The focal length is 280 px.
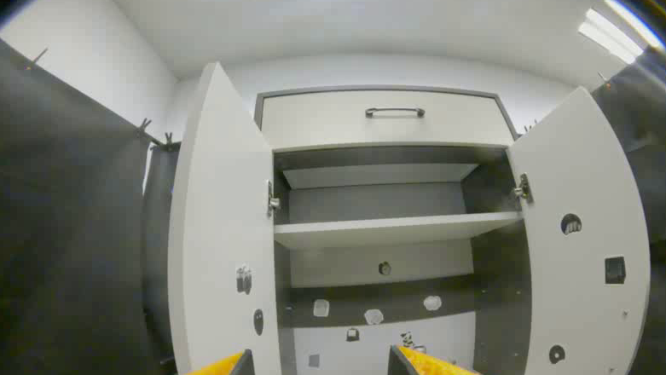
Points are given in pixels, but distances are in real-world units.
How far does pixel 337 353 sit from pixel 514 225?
0.533 m

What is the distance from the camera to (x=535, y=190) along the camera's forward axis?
393 millimetres

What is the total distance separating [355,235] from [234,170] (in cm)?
28.6

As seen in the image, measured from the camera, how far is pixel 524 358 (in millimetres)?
322

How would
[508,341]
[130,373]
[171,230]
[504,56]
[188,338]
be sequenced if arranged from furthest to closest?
[504,56]
[130,373]
[508,341]
[171,230]
[188,338]

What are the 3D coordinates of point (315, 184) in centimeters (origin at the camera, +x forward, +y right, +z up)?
(68.4, -4.5, 0.9)

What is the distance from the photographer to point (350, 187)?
0.713 m

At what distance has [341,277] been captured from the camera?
2.053 ft

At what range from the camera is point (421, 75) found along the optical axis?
2.001 meters

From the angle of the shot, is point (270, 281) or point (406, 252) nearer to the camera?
point (270, 281)

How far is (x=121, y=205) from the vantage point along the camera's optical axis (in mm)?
757

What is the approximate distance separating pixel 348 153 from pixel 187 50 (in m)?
2.159

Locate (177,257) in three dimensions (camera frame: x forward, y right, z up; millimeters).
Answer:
(161, -108, -52)

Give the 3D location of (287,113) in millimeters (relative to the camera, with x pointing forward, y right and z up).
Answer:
(522, -87, 169)

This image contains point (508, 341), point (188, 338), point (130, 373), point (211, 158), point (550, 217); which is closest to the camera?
point (188, 338)

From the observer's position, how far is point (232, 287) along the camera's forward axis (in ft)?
0.759

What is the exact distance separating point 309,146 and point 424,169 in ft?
0.979

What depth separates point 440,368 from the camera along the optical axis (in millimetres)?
94

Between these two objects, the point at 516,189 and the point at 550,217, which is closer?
the point at 550,217

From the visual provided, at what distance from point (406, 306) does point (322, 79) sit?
190.0 cm

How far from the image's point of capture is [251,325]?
258mm

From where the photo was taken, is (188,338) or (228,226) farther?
(228,226)

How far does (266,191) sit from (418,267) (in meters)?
0.449
